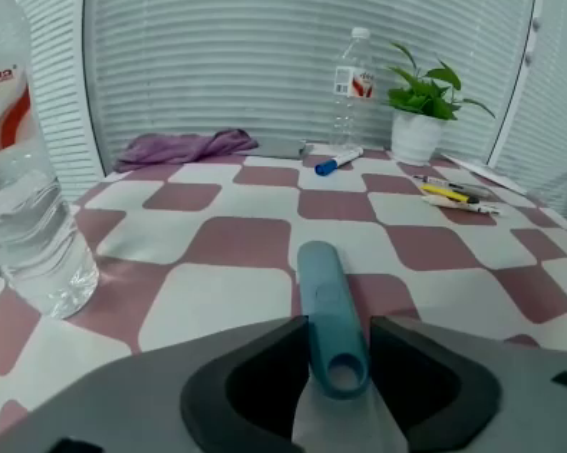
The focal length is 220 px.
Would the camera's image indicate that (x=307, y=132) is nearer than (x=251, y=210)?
No

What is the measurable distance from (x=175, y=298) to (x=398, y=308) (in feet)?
0.493

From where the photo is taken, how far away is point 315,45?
0.358 meters

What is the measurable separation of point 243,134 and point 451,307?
16.77 inches

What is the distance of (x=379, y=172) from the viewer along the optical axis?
1.043 ft

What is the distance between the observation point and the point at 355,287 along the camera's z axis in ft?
0.480

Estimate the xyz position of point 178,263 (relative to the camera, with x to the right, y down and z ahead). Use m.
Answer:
(-0.083, 0.029, 0.171)

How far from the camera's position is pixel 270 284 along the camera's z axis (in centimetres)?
15.3

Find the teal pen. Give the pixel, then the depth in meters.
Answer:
[327,318], 0.116 meters

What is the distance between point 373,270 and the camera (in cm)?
15.8

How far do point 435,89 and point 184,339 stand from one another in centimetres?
45.7

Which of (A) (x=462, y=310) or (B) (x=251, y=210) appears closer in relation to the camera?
(A) (x=462, y=310)

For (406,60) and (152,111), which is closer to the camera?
(406,60)

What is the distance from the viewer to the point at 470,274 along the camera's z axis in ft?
0.463

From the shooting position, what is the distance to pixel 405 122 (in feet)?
1.025

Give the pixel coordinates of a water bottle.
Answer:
(7, 132)

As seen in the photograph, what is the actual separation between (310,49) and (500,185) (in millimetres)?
493

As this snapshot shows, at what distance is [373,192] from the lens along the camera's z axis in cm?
26.1

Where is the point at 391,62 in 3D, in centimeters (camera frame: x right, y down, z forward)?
(21.7, -36.3, 35.5)
